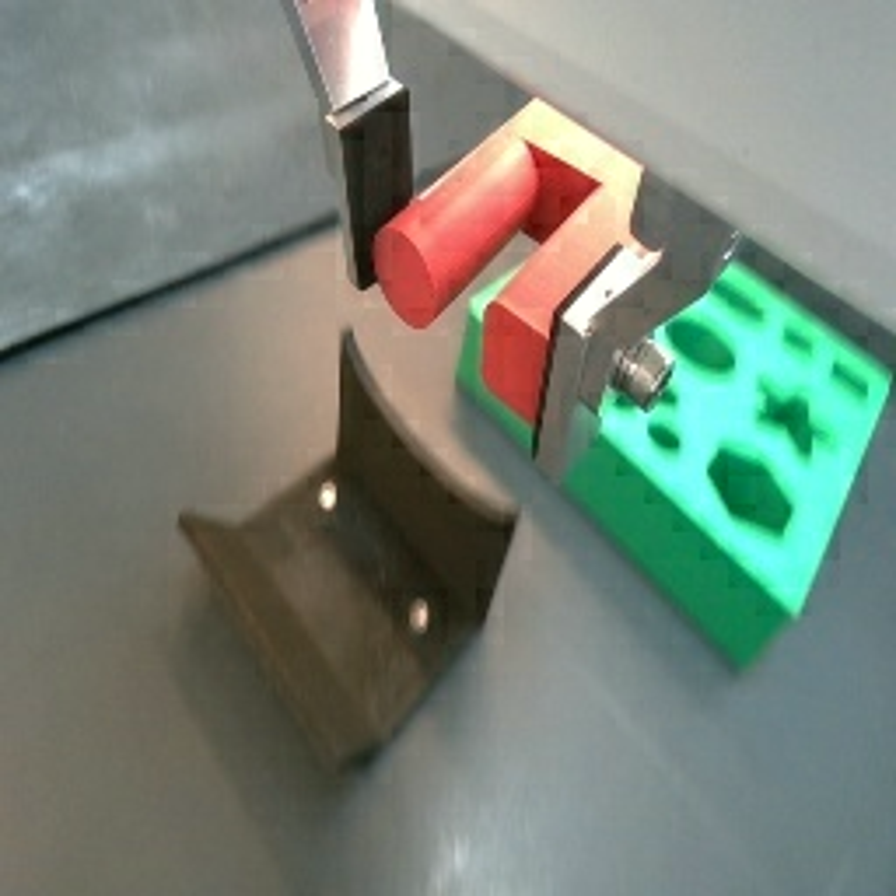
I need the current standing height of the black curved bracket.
61 mm
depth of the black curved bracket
292 mm
